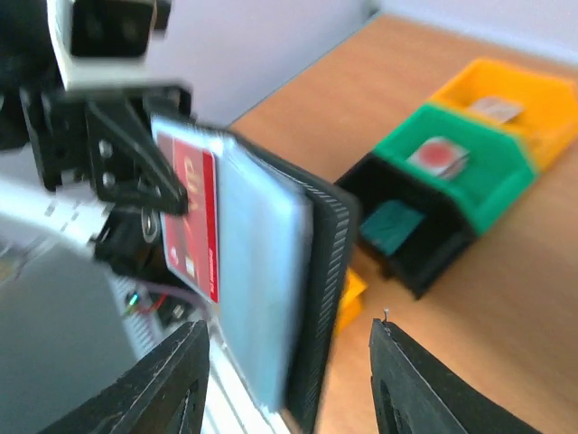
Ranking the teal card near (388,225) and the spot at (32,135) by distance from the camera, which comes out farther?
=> Between the spot at (32,135) and the teal card near (388,225), the one that lies farther from the camera is the teal card near (388,225).
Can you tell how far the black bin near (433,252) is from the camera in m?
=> The black bin near (433,252) lies at roughly 0.476 m from the camera.
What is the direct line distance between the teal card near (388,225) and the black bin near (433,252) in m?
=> Measured in 3D, the distance from the teal card near (388,225) to the black bin near (433,252) is 0.070 m.
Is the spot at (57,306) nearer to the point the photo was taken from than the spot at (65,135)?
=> no
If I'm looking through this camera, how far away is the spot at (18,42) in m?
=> The spot at (18,42) appears at a camera distance of 0.227 m.
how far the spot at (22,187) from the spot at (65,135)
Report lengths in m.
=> The Euclidean distance from the spot at (22,187) to the spot at (65,135) measures 0.326 m.
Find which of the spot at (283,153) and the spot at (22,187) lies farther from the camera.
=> For the spot at (283,153) versus the spot at (22,187), the deeper object is the spot at (283,153).
